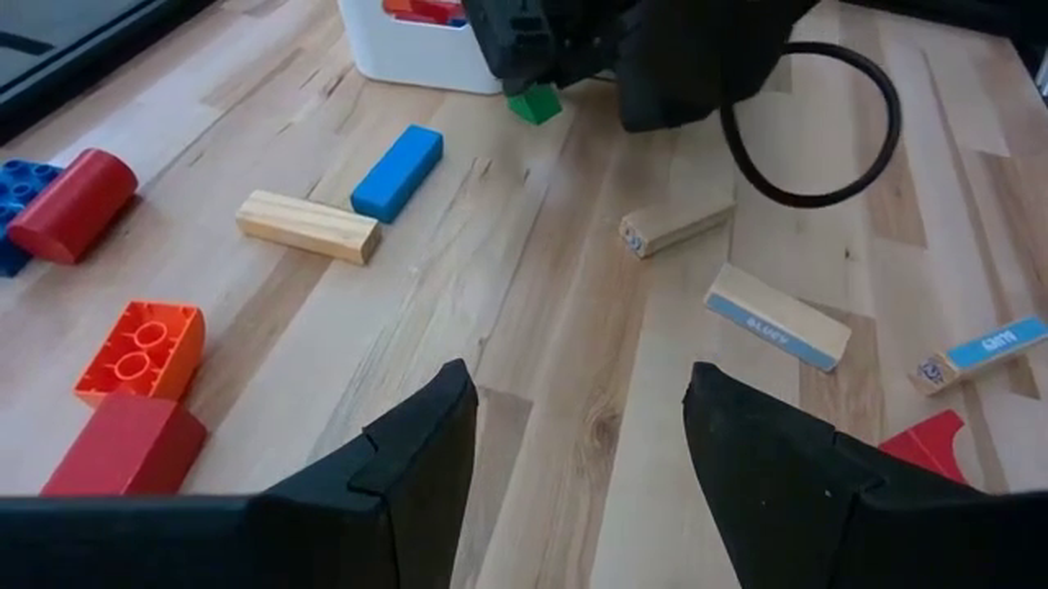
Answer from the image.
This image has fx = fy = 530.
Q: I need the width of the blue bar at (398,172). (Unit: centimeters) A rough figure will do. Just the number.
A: 3
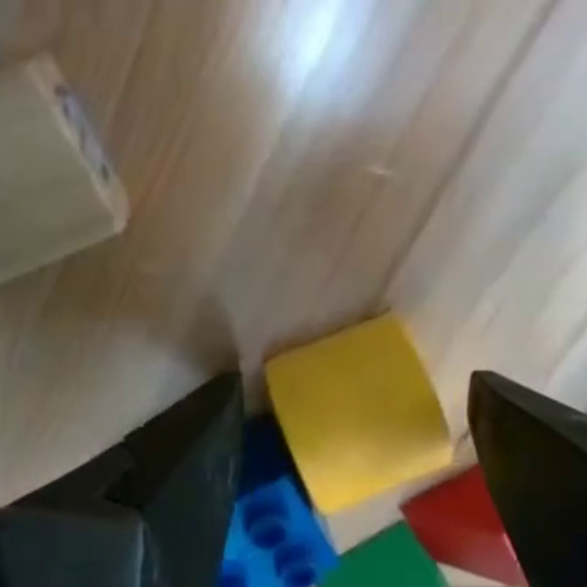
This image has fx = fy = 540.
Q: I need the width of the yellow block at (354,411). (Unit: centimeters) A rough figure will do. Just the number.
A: 3
